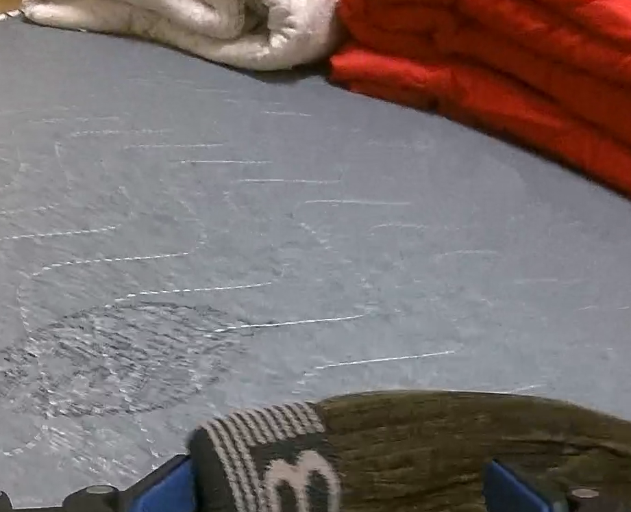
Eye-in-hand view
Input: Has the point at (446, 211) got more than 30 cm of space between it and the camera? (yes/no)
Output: Yes
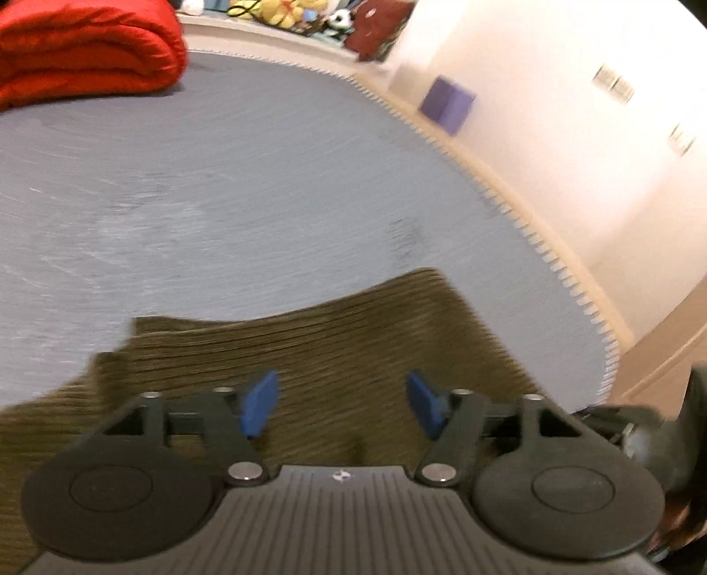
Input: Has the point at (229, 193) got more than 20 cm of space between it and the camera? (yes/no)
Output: Yes
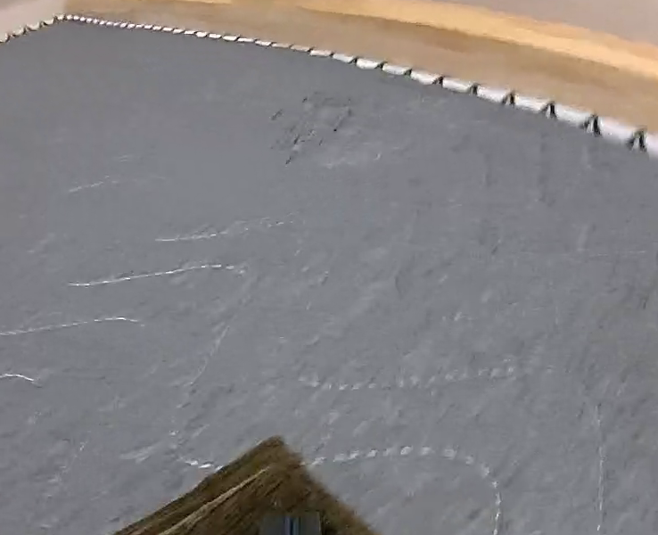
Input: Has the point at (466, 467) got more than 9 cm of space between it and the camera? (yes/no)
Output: Yes
